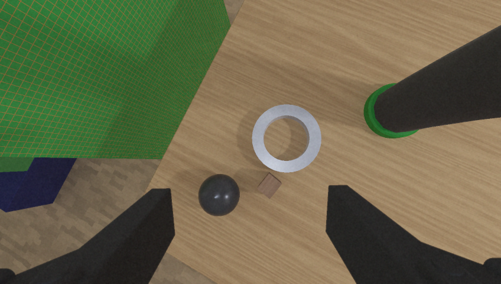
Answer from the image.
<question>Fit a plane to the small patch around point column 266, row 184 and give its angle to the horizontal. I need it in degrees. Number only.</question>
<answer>0</answer>
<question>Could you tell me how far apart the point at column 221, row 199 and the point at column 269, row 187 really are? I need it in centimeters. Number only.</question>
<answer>7.6</answer>
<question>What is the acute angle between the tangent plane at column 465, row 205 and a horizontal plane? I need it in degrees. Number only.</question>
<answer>0</answer>
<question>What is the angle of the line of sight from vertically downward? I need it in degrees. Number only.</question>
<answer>8</answer>
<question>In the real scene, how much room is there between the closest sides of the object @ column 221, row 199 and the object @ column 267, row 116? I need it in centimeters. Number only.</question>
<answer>5.4</answer>
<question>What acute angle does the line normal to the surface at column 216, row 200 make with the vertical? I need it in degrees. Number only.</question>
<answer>9</answer>
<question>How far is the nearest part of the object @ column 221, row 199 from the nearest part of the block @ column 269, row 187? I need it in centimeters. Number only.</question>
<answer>3.0</answer>
